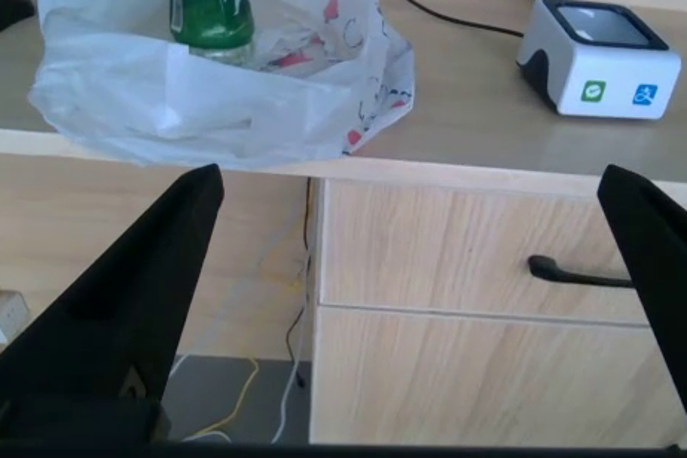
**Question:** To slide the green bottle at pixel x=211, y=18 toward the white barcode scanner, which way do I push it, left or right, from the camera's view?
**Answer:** Right.

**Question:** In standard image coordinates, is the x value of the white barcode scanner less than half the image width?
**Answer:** No.

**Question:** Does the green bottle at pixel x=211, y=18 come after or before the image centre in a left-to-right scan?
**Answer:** Before.

